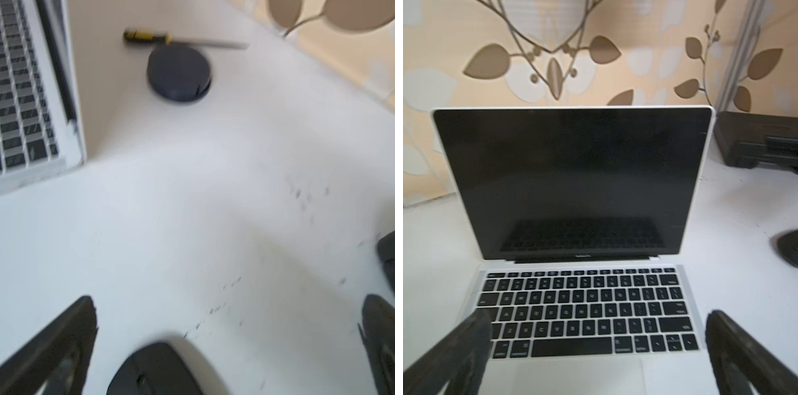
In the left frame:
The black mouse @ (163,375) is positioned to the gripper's left.
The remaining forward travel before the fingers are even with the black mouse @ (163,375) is 5.4 cm.
